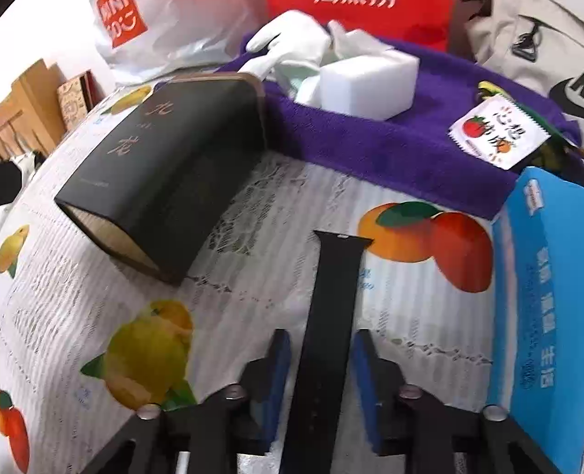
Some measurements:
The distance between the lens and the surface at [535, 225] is 3.5 inches.
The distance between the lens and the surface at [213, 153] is 5.5 inches.
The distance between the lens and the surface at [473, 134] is 6.8 inches.
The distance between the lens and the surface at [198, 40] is 11.1 inches.
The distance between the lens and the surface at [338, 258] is 5.7 inches.
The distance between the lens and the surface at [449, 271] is 5.3 inches.
